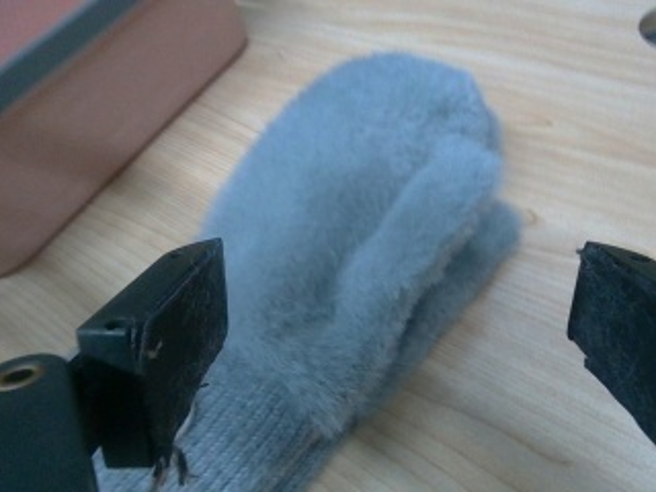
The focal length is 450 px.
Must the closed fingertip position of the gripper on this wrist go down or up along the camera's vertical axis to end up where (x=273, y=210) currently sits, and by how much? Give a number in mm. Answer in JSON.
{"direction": "up", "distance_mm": 20}

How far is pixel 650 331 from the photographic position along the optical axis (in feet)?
0.23

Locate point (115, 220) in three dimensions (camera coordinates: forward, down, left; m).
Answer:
(0.275, -0.015, 0.127)

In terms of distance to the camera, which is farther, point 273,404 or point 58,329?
point 58,329

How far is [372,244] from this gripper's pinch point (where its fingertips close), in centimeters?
4.4

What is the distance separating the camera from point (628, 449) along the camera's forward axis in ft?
0.49

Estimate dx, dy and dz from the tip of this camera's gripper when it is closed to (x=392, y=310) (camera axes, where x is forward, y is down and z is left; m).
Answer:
(0.034, 0.015, -0.006)

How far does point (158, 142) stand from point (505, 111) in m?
0.22

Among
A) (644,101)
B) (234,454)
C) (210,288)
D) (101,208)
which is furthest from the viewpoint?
(101,208)

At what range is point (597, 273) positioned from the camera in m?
0.08

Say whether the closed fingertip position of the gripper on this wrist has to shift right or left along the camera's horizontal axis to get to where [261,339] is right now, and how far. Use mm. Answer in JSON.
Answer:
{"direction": "left", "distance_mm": 36}

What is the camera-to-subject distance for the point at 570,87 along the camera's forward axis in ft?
0.81

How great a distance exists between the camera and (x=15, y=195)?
247 mm

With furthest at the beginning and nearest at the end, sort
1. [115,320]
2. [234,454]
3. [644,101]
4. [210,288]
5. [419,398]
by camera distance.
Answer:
[644,101], [419,398], [234,454], [210,288], [115,320]

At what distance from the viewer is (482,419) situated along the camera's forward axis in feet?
0.55

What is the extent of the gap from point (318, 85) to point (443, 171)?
0.07 metres

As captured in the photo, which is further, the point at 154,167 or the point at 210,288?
the point at 154,167

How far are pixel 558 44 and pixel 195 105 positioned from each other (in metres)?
0.24

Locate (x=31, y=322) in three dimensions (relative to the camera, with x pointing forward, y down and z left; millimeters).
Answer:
(248, 41, 159)

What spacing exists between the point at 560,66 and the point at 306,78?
0.529ft

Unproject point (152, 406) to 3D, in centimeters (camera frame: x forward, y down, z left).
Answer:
(6.9, 2.5, 2.7)

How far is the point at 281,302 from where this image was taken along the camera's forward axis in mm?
143

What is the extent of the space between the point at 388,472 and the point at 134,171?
238 mm

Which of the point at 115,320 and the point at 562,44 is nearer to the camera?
the point at 115,320

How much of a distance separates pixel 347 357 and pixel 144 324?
8.5 centimetres

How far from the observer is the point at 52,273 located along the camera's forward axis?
0.26m

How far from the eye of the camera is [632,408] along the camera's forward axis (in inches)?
3.01
